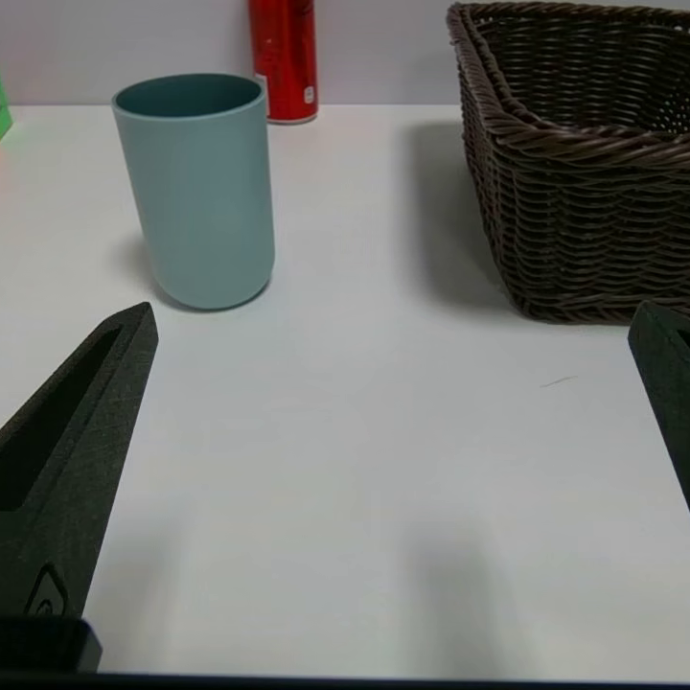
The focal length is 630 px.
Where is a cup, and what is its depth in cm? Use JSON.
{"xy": [198, 192], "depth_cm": 28.7}
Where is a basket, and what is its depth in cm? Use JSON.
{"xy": [678, 181], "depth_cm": 25.3}
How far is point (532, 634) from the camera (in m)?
0.200
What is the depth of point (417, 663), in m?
0.192
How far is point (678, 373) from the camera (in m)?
0.109
